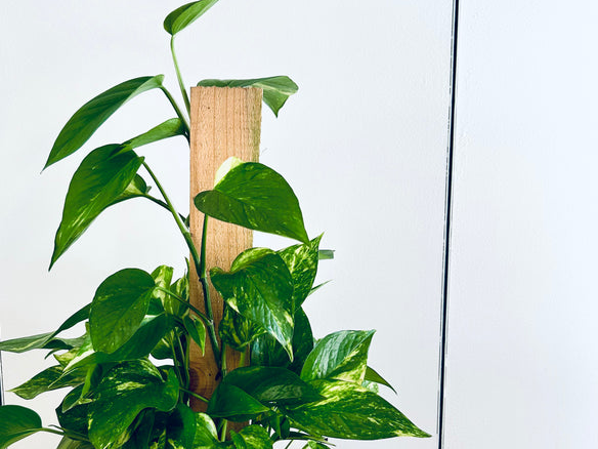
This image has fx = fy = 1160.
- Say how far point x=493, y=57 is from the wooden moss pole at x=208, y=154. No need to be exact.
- approximately 0.4 m
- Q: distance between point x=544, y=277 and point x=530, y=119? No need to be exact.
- approximately 0.2 m
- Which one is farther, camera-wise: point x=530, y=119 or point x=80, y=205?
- point x=530, y=119
